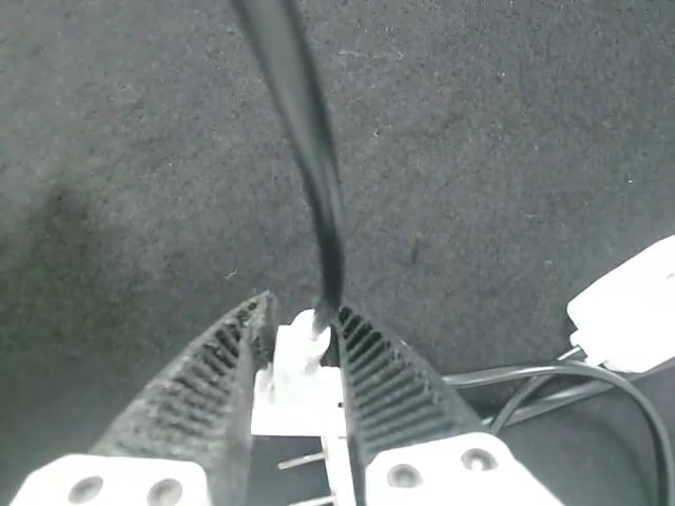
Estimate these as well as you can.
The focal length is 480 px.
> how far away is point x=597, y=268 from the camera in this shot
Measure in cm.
Approximately 17.4 centimeters.
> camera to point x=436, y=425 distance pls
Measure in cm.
Approximately 8.6 centimeters.
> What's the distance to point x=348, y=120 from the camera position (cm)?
Approximately 18.0 centimeters.
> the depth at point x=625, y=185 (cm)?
Approximately 18.2 centimeters.
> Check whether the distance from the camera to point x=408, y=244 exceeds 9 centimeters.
Yes.
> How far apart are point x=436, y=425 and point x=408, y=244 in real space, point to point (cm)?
Approximately 9.1 centimeters.
